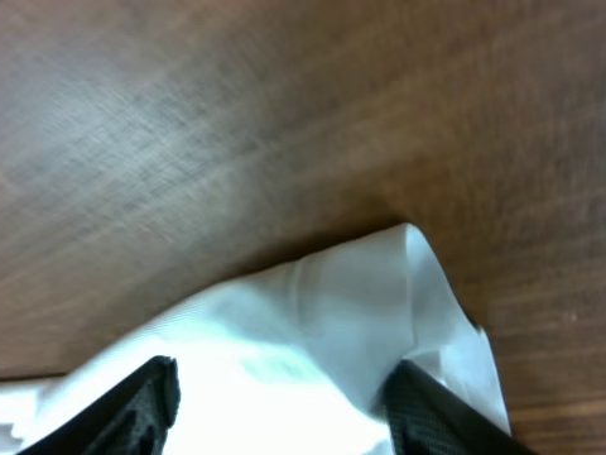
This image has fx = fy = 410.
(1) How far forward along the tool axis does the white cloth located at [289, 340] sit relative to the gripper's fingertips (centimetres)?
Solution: 0.7
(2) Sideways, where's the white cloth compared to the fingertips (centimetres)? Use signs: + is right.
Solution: 0.2
